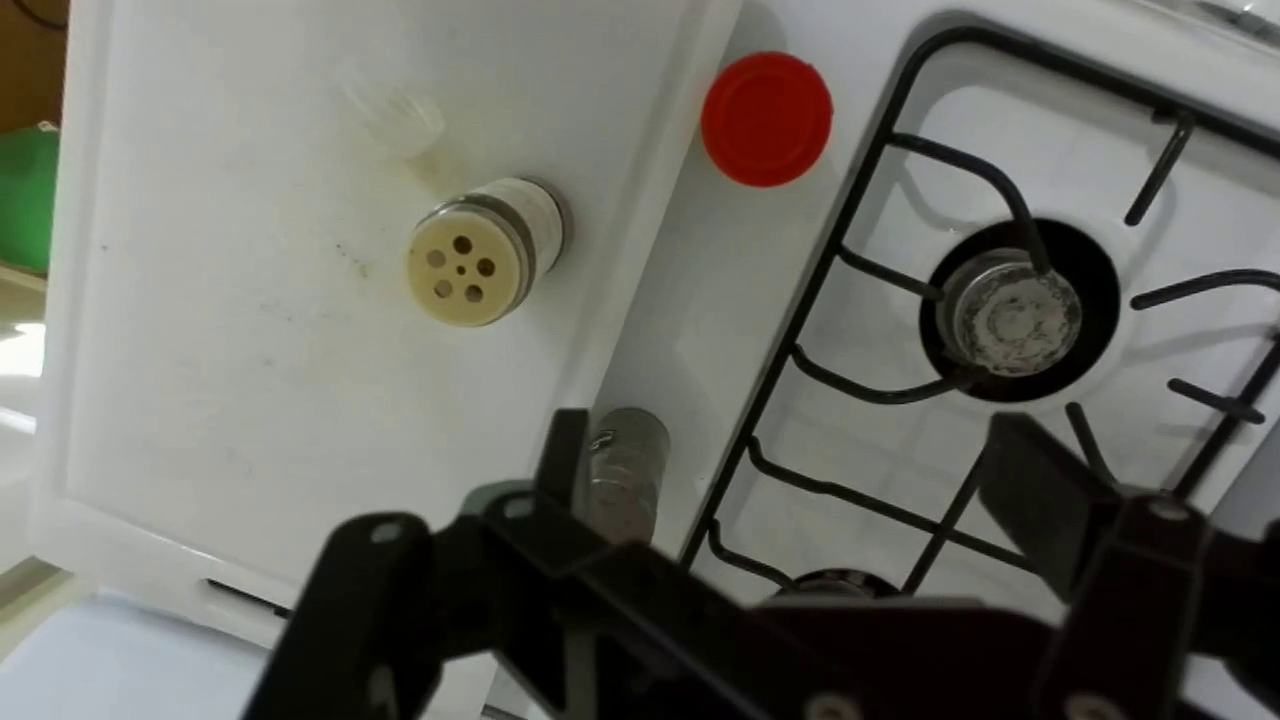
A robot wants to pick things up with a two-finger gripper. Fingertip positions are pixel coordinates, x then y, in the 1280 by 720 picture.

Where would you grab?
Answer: [[748, 207], [774, 25]]

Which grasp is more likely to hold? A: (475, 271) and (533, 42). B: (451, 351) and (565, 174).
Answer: B

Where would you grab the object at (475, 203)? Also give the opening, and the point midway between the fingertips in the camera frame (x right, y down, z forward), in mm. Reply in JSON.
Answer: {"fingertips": [[449, 167], [533, 329]], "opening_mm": 65, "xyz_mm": [-56, -41, 269]}

